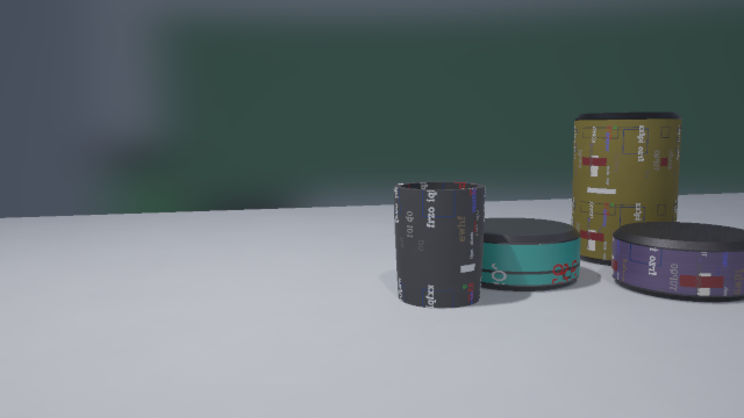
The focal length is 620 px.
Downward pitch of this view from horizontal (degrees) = 8
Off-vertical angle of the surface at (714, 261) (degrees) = 0
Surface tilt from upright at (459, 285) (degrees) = 3
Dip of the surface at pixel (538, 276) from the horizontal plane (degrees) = 90
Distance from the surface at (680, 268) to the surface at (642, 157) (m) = 0.104
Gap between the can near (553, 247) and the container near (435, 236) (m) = 0.005
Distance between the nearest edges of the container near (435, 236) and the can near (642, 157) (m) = 0.120
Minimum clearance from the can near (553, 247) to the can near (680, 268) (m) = 0.020
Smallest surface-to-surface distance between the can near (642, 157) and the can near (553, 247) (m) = 0.031
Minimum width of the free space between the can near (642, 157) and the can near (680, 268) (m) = 0.005
